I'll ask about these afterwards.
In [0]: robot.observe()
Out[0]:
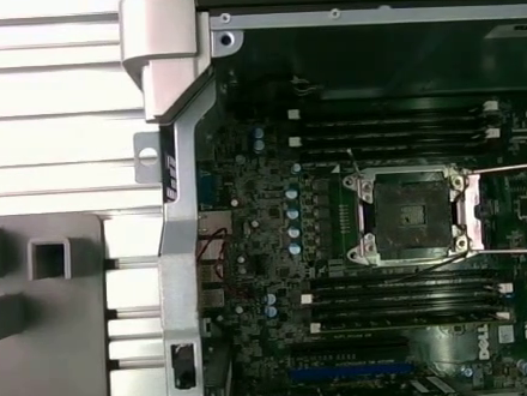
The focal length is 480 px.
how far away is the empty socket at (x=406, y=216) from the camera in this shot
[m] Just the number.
0.361
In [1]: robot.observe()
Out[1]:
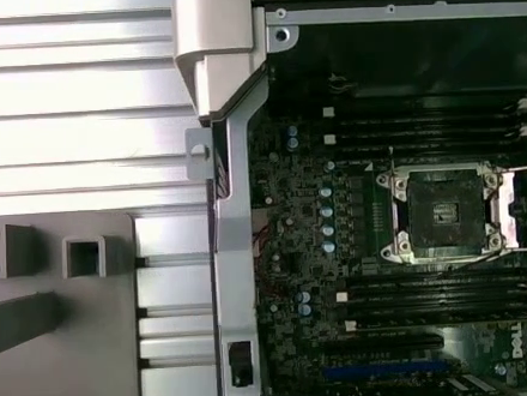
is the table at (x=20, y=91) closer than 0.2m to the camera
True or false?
false
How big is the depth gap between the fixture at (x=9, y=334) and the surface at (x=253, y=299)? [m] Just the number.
0.089
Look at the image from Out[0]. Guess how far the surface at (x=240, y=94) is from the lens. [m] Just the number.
0.341
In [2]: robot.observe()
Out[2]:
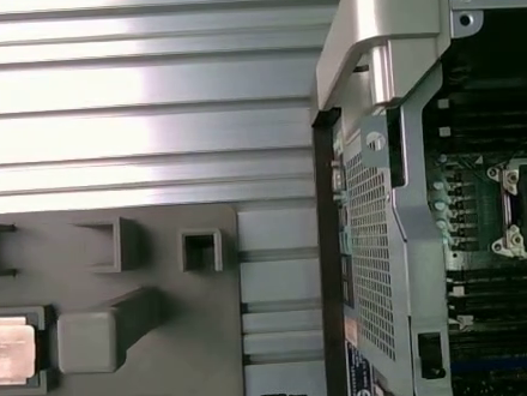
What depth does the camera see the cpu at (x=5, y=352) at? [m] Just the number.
0.336
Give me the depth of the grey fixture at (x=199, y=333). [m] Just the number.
0.357
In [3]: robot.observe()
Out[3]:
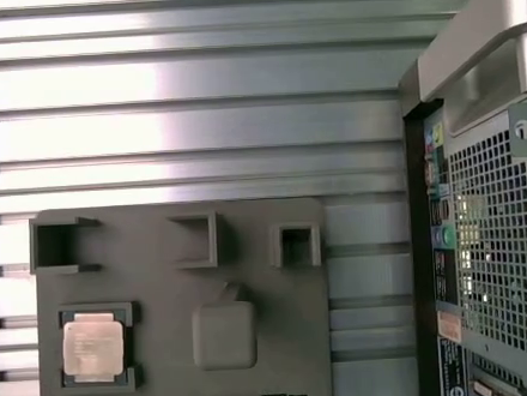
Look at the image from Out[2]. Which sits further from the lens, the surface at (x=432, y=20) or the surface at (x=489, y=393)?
surface at (x=489, y=393)
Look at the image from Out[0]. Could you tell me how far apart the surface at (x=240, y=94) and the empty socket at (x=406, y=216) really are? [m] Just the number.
0.154
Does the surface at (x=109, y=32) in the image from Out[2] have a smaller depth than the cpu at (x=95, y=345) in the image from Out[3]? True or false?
false
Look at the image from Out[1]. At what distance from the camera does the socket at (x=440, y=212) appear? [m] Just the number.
0.360
